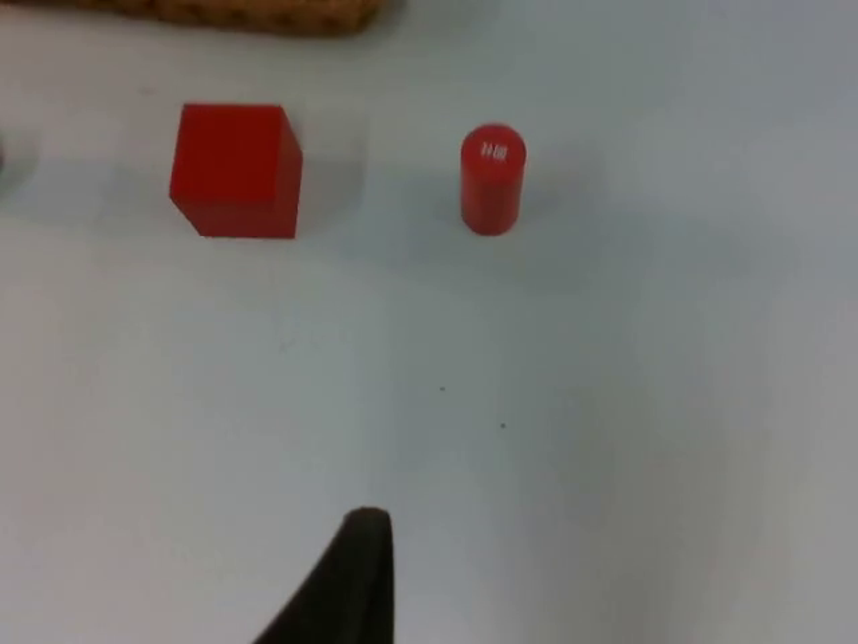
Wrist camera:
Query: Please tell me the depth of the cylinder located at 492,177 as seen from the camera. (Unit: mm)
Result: Around 356 mm.
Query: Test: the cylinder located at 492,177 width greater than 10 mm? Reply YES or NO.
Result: YES
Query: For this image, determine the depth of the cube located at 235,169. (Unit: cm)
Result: 37.8 cm or so.
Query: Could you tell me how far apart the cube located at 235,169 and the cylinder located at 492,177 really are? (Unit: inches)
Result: ~4.7 in
